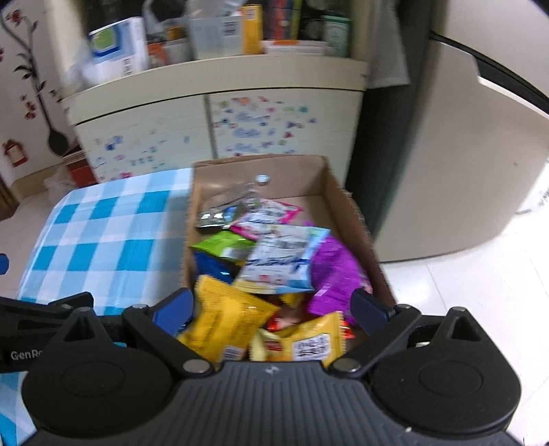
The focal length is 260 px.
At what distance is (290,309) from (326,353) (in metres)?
0.054

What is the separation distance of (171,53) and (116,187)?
0.908 ft

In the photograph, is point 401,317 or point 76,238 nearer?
point 401,317

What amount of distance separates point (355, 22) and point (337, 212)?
1.093ft

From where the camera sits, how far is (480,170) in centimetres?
39.8

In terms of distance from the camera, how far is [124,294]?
0.949 ft

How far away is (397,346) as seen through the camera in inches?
2.60

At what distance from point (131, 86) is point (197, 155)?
181 millimetres

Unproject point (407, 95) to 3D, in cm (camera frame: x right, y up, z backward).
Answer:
(24.2, 24.3, -36.2)

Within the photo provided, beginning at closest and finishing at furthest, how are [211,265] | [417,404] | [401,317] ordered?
[417,404]
[401,317]
[211,265]

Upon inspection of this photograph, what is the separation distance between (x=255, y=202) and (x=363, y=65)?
29.6 centimetres

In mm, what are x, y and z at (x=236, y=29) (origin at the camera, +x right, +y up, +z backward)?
(-52, 290, -281)

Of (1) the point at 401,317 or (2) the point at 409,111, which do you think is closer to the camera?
(1) the point at 401,317

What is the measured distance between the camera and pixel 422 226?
52.5 cm

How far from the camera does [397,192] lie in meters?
0.441

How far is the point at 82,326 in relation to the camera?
0.224ft

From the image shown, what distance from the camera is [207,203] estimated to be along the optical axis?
33.8 centimetres

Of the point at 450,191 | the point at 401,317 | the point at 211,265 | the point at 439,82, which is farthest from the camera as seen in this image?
the point at 450,191

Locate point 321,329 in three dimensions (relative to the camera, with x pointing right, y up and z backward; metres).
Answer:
(0.043, -0.086, -0.209)

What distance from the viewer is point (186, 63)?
313 mm

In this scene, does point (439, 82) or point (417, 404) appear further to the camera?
point (439, 82)

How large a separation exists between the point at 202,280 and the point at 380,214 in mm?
471

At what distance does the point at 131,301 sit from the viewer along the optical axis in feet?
0.930
